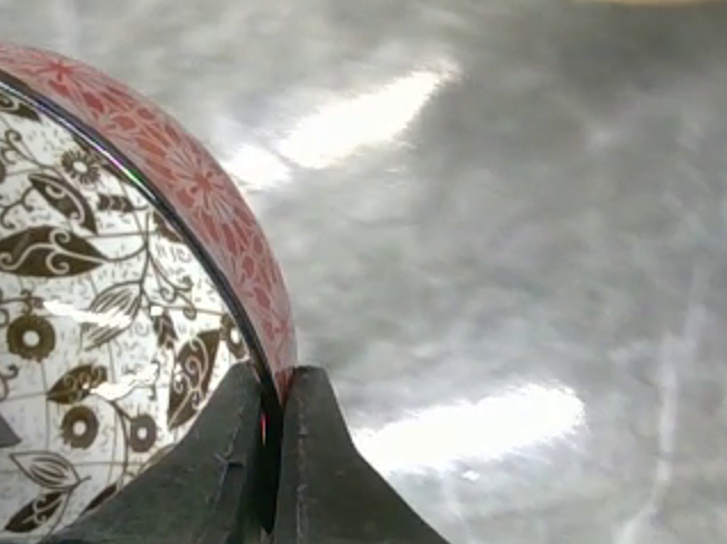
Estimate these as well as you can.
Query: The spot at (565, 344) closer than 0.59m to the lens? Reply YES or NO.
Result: YES
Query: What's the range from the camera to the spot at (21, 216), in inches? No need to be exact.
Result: 7
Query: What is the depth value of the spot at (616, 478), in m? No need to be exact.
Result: 0.30
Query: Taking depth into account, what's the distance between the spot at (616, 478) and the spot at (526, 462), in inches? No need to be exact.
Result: 1
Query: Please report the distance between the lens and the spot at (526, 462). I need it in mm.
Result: 310
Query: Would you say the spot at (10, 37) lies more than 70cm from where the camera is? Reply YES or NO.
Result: NO
